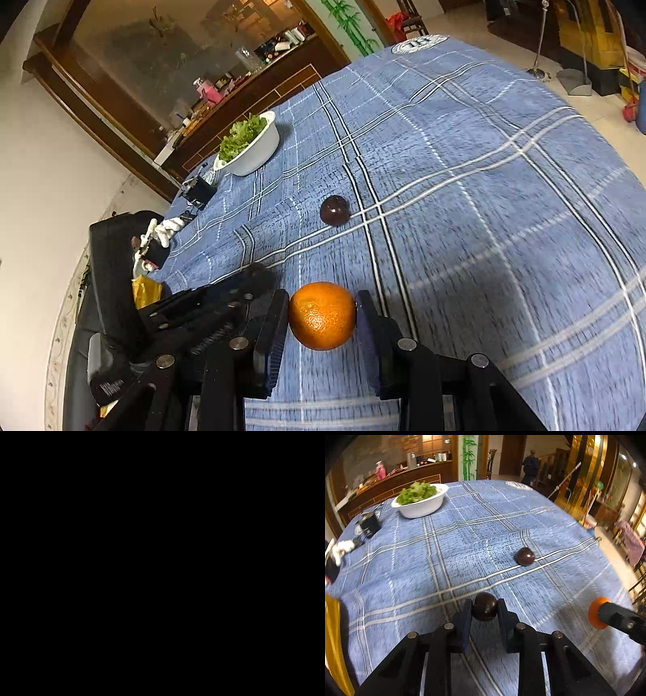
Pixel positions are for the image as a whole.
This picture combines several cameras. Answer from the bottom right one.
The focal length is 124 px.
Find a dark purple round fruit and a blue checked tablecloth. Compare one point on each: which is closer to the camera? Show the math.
Dark purple round fruit: at (485, 609), depth: about 10.9 cm
Blue checked tablecloth: at (465, 539), depth: about 20.3 cm
Depths: 10.9 < 20.3
Closer to the camera: dark purple round fruit
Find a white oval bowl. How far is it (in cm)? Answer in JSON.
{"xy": [421, 505], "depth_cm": 21.2}
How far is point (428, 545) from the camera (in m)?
0.193
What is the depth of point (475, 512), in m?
0.264
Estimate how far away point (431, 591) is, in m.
0.146
